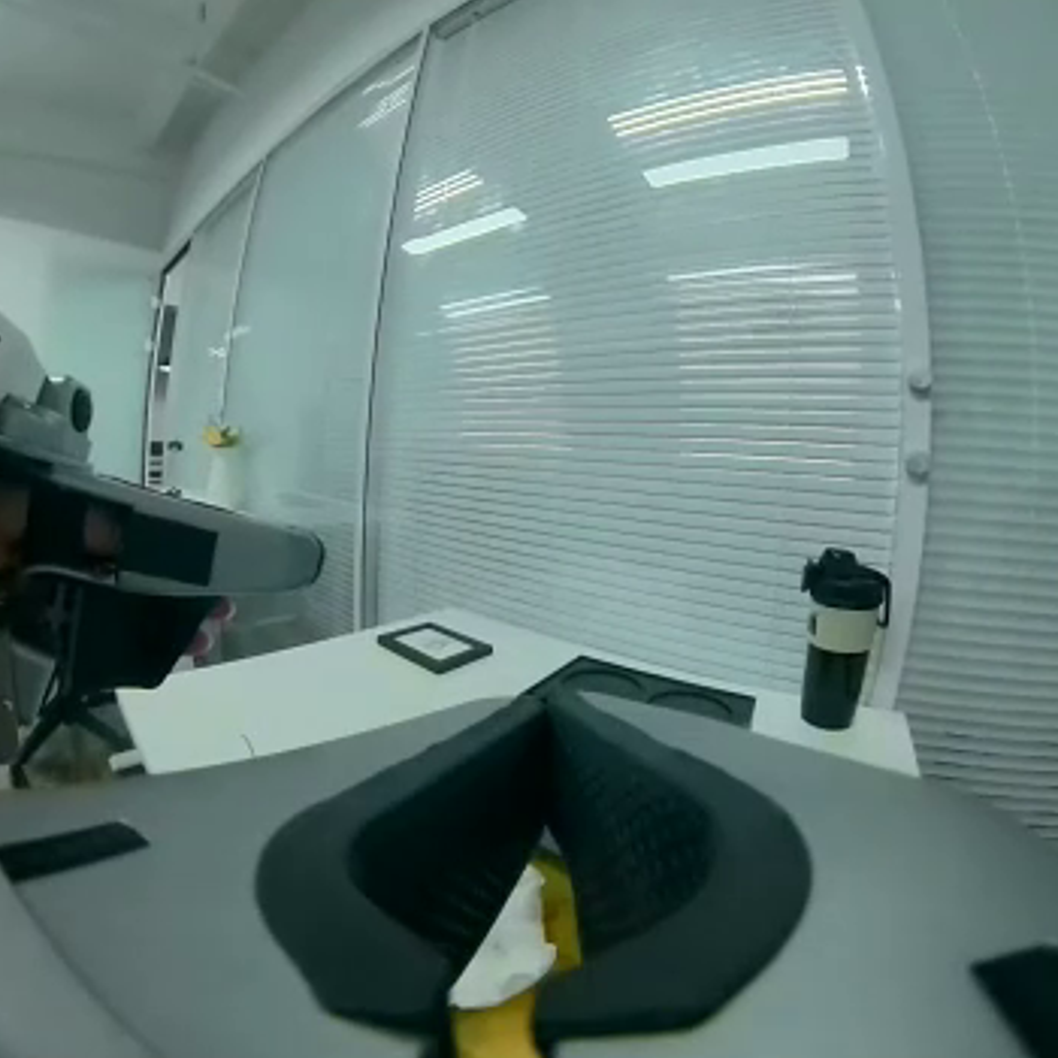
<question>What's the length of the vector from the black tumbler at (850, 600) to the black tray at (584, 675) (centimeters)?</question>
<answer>30.4 centimetres.</answer>
